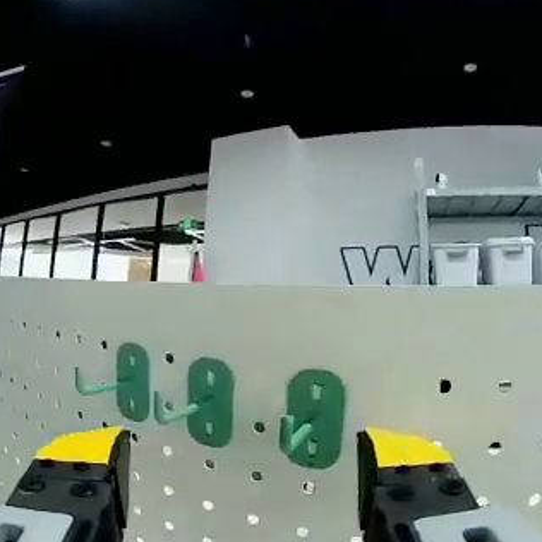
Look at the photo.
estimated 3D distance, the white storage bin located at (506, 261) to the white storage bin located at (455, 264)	12.4in.
